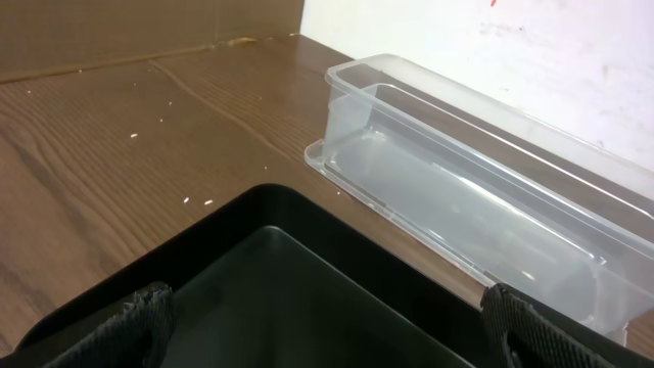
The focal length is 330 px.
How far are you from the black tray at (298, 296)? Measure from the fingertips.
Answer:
Around 153mm, I'd say.
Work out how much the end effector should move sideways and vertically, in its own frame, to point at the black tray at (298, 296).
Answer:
Shift 21mm to the left and 106mm down.
